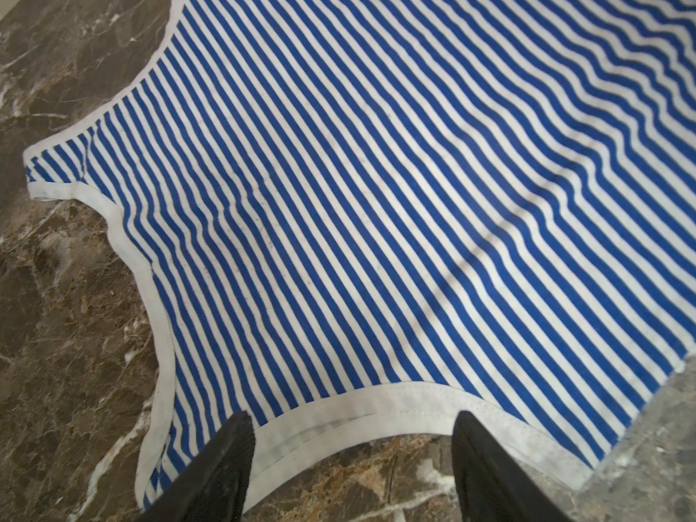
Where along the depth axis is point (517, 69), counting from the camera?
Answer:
approx. 16.8 cm
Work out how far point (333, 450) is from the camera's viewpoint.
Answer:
approx. 15.8 cm
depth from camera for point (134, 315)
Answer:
approx. 20.0 cm
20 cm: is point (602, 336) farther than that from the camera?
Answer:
no
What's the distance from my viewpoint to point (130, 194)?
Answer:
approx. 21.7 cm
